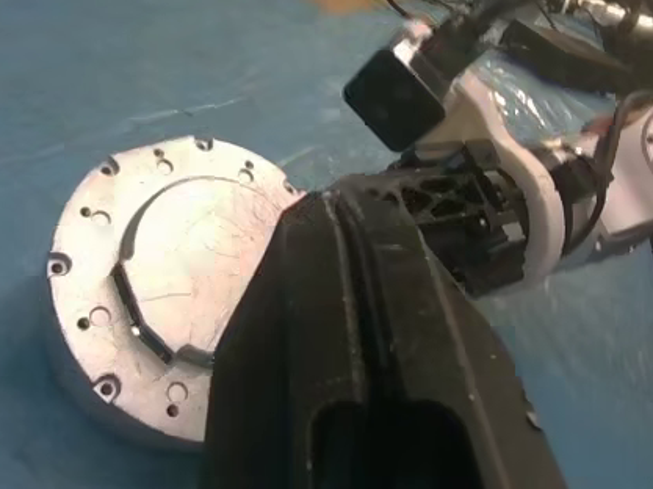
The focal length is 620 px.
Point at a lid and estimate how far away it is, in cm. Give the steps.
Position in the image: (182, 257)
Opposite edges: (97, 413), (206, 139)
Size in the image = √((206 − 97)² + (413 − 139)²) = 295 px
Actual size ≈ 9.3 cm
Depth = focal length × actual size / size in the image = 620 × 9.3 / 295 = 19.5 cm
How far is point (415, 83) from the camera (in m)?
0.234
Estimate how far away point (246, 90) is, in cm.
40.6
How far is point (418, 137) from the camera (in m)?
0.245
